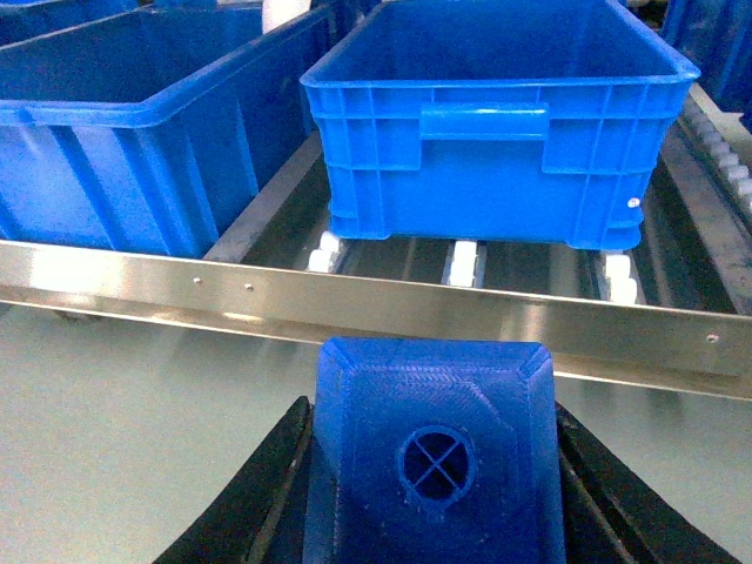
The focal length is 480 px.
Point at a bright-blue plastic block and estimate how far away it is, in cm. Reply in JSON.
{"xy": [435, 463], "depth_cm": 7.7}
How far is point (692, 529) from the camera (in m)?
0.063
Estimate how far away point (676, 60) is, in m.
0.369
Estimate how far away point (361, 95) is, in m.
0.393
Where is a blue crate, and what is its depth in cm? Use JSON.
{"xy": [510, 120], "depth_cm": 37.1}
